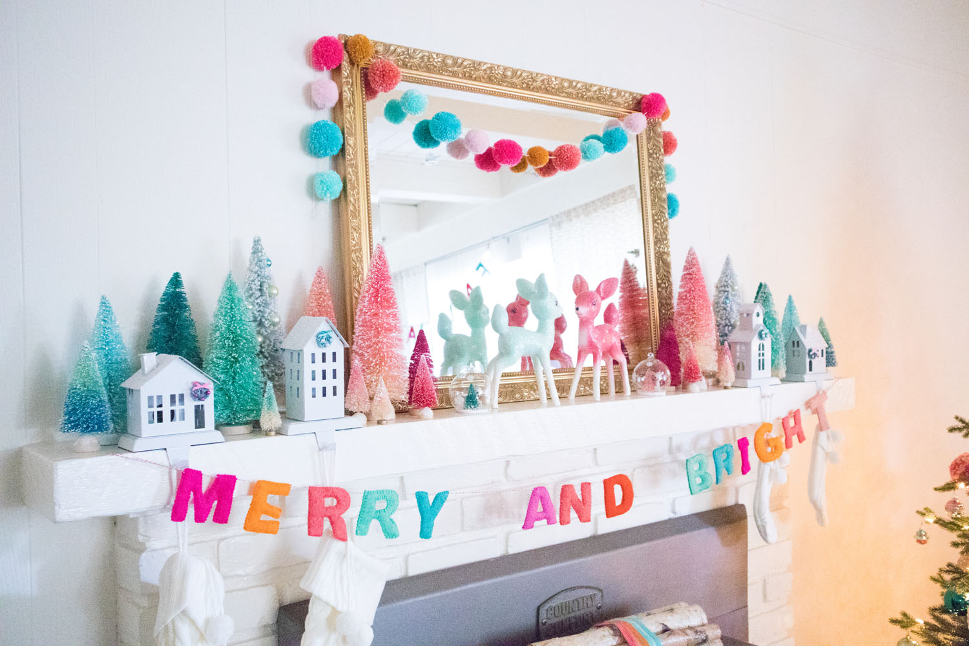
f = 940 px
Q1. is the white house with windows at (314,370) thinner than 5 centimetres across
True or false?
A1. false

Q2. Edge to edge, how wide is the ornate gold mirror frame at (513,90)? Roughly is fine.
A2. ~72 centimetres

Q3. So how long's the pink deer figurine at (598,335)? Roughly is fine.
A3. ~26 centimetres

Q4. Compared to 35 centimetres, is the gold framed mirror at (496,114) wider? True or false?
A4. true

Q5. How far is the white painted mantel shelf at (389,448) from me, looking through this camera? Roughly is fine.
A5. ~169 centimetres

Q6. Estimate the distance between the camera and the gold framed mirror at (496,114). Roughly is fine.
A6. ~202 centimetres

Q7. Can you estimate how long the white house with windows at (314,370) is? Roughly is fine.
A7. ~18 centimetres

